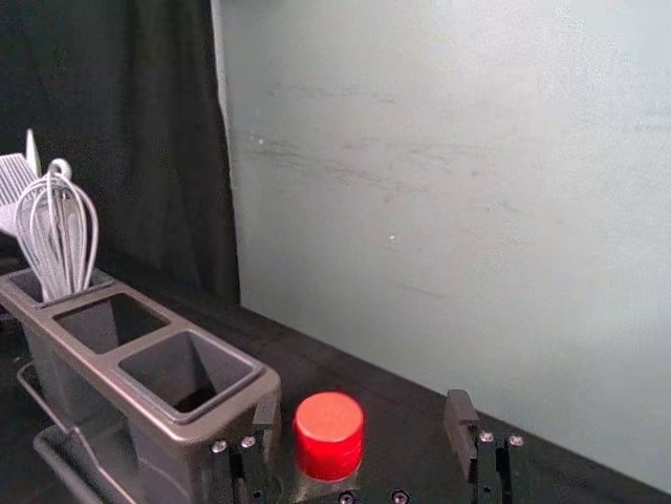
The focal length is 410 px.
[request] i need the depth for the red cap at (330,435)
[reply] Close to 16.6 centimeters.
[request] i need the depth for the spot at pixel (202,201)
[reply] Close to 92.4 centimeters.
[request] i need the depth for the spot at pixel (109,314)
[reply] Close to 28.0 centimeters.
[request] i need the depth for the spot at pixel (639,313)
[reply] Close to 57.3 centimeters.
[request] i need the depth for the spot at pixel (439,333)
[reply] Close to 77.0 centimeters.
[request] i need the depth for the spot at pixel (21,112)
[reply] Close to 71.4 centimeters.
